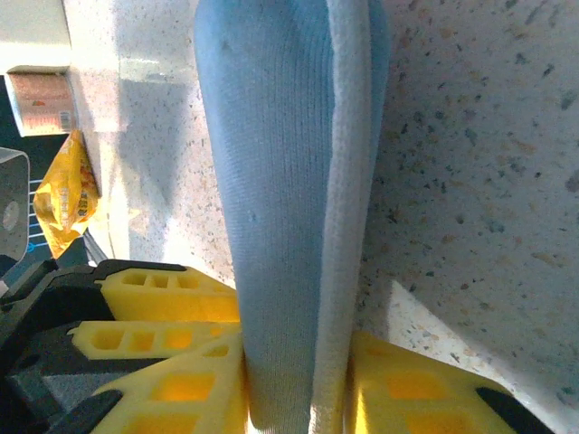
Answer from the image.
Of the two, the spot at pixel (413, 79) and the spot at pixel (327, 102), the farther is the spot at pixel (413, 79).
Of the two, the spot at pixel (565, 391) and the spot at pixel (52, 38), the farther is the spot at pixel (52, 38).
Along the camera's viewing axis, the spot at pixel (500, 123) is 7.9 centimeters out.
The range from the camera to the spot at pixel (255, 413) is 8.5 centimeters.
In this image, the depth of the spot at pixel (537, 367) is roughly 8.3 centimeters.
The Euclidean distance from the spot at pixel (565, 391) to the spot at pixel (255, 413) measures 7.2 centimeters.
